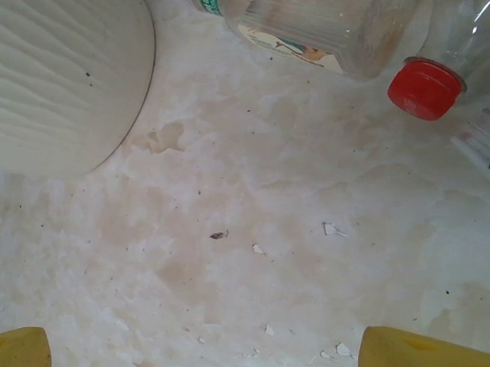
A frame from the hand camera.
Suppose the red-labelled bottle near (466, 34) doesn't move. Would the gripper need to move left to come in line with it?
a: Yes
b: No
b: No
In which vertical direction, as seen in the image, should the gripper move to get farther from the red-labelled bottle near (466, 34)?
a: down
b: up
a: down
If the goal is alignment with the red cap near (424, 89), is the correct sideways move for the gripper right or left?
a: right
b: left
a: right
